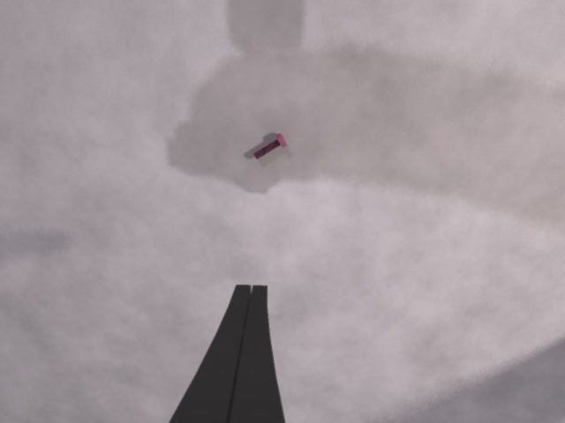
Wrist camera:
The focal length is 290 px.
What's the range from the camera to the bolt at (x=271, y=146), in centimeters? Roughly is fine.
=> 23
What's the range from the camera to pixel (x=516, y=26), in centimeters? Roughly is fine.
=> 21
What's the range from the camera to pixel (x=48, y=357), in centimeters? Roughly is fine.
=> 33
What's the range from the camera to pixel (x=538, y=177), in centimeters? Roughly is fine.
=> 24
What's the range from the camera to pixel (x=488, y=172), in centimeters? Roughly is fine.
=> 24
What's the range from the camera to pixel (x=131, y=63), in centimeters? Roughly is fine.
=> 22
